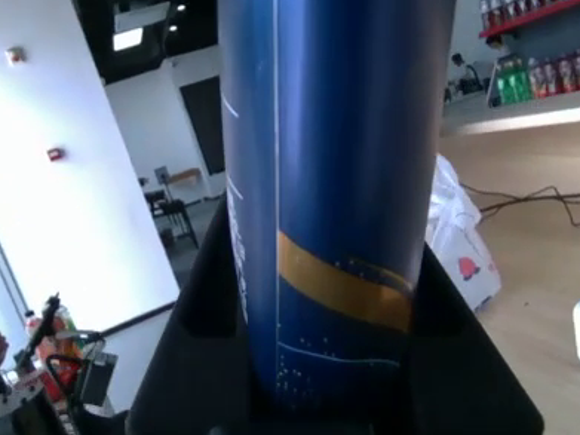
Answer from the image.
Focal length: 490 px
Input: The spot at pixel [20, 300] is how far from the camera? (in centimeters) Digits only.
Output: 387.2
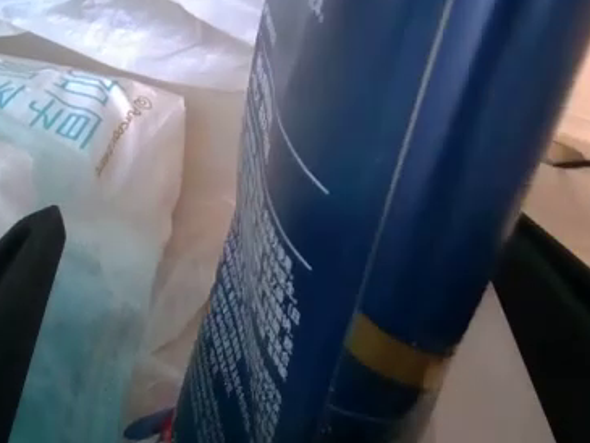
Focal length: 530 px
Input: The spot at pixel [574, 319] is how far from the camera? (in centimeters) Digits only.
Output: 9.2
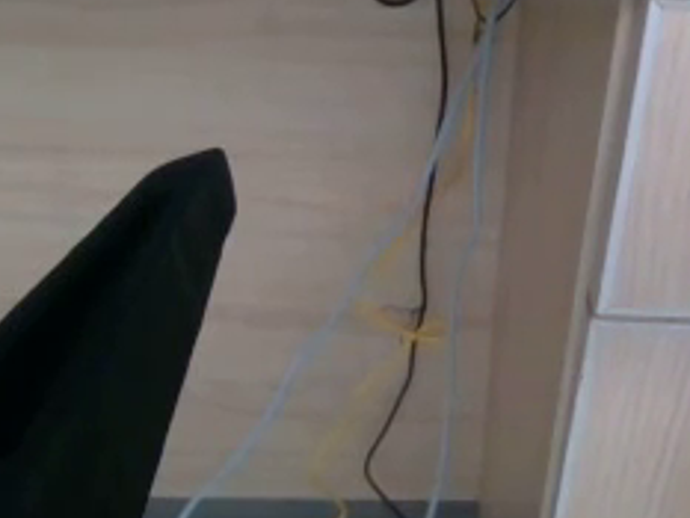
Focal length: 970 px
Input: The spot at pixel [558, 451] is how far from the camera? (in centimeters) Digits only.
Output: 41.8
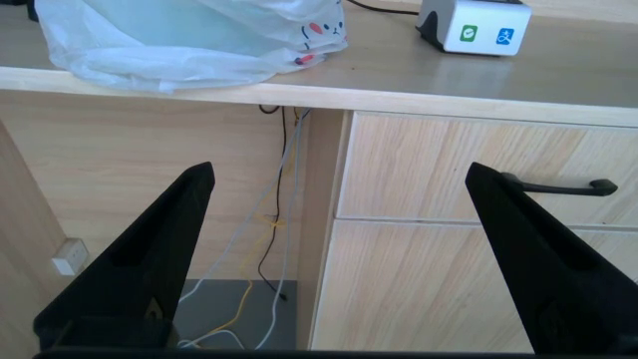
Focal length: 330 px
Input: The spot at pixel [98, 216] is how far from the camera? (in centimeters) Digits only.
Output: 97.8
